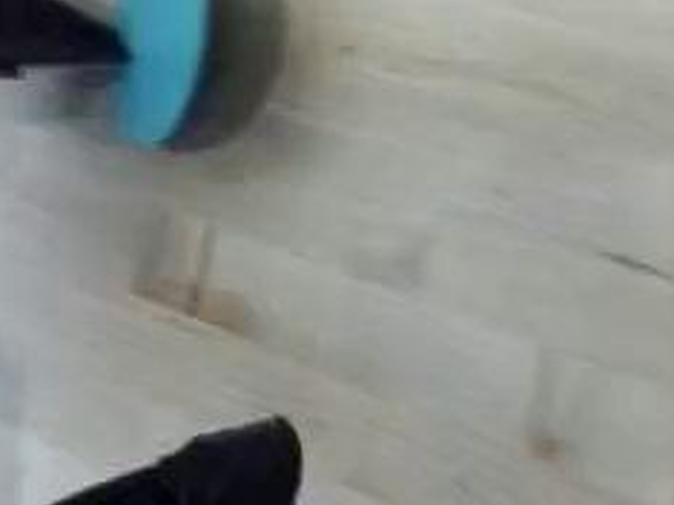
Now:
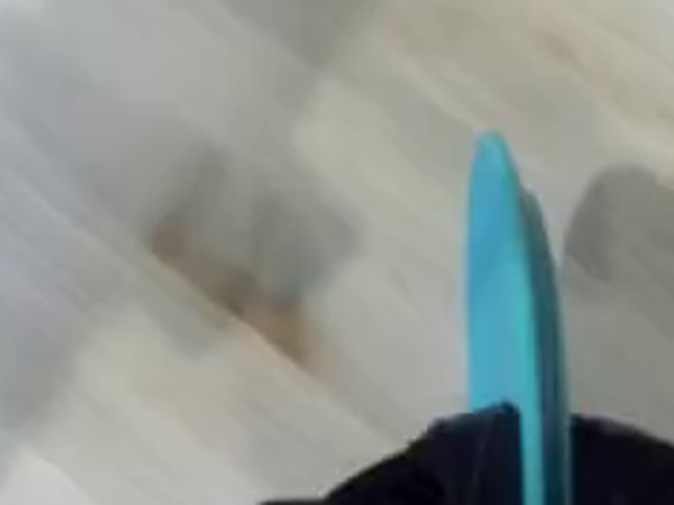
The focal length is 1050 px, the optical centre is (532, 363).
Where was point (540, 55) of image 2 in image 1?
[340, 61]
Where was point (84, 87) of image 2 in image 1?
[76, 203]
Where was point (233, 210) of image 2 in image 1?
[178, 247]
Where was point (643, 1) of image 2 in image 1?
out of view
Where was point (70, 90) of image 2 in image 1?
[68, 209]
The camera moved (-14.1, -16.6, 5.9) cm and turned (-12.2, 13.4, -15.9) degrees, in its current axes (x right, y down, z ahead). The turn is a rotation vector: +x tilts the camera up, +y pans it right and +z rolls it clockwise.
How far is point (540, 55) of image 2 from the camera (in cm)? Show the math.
In image 1: (340, 61)
Lens distortion: small
Corrected for the turn = (340, 61) rotated by (12.2, -13.4, 15.9) degrees = (182, -318)
Shift in y = -318 - 55 = -373 px
Pixels from centre = -318 - 363 = -681 px
Depth = (focal length * move down - pixels from centre * move ahead) / shift = (1050 * (-16.6) - (-681) * 5.9) / (-373) = (-17430 - (-4017.9)) / (-373) = -13412.1 / (-373) = 36.0 cm
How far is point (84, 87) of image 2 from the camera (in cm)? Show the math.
In image 1: (76, 203)
Lens distortion: small
Corrected for the turn = (76, 203) rotated by (12.2, -13.4, 15.9) degrees = (-190, -268)
Shift in y = -268 - 87 = -355 px
Pixels from centre = -268 - 363 = -631 px
Depth = (focal length * move down - pixels from centre * move ahead) / shift = (1050 * (-16.6) - (-631) * 5.9) / (-355) = (-17430 - (-3722.9)) / (-355) = -13707.1 / (-355) = 38.6 cm
